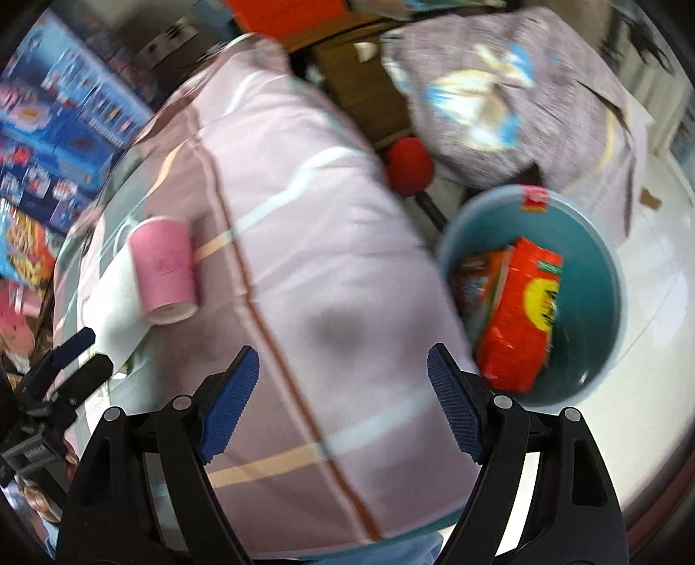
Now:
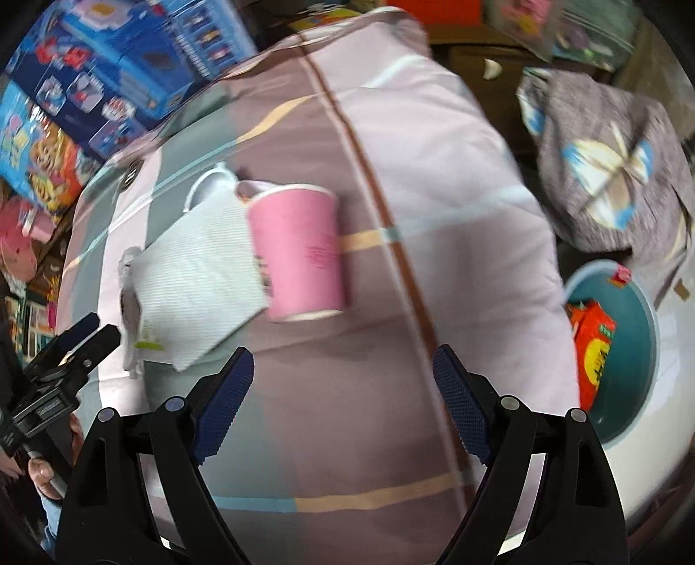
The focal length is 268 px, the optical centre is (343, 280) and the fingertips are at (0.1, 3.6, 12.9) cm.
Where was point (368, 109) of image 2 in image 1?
[220, 136]
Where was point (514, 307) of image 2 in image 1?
[321, 263]
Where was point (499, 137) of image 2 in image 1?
[323, 113]
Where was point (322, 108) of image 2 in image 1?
[191, 149]
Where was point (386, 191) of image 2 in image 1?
[229, 200]
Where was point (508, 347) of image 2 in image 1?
[320, 303]
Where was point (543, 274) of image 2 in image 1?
[351, 221]
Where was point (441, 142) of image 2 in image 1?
[265, 141]
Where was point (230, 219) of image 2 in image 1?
[129, 259]
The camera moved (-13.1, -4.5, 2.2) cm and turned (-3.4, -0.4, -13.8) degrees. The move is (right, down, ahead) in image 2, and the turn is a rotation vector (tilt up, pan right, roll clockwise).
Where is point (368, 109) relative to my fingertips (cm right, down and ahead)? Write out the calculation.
In image 1: (220, 136)
Lens distortion: too large to triangulate
Estimated depth ≈ 23.7 cm
Right of the camera ≈ 2.6 cm
Down from the camera ≈ -17.8 cm
Offset = (right, down, depth) − fingertips = (2.6, -17.8, 23.7) − (0.1, 3.6, 12.9) = (2.5, -21.4, 10.8) cm
Between the fingers? no
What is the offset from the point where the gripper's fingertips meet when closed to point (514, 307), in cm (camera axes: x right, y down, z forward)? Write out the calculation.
In image 1: (321, 263)
Lens distortion: too large to triangulate
Estimated depth ≈ 16.4 cm
Right of the camera ≈ 12.3 cm
Down from the camera ≈ 2.0 cm
Offset = (right, down, depth) − fingertips = (12.3, 2.0, 16.4) − (0.1, 3.6, 12.9) = (12.2, -1.6, 3.5) cm
Between the fingers? no
